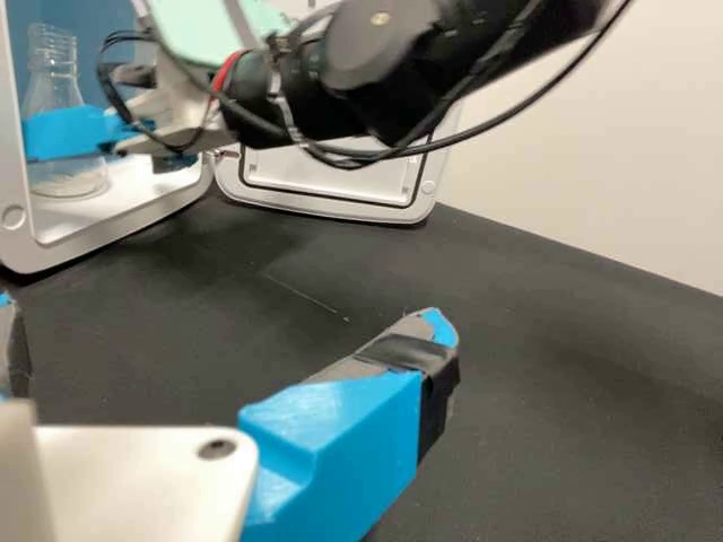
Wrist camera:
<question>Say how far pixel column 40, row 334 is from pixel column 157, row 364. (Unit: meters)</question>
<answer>Estimated: 0.080 meters.</answer>
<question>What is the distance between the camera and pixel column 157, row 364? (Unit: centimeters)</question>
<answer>33.6 centimeters from the camera.</answer>
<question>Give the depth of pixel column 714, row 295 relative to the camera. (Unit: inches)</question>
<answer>Approximately 24.4 inches.</answer>
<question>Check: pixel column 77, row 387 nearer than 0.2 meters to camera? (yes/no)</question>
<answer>No</answer>
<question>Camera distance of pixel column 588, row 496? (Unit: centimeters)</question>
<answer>Its depth is about 31.1 centimeters.</answer>
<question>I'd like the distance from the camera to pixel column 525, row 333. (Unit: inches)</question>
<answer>I'd estimate 18.0 inches.</answer>
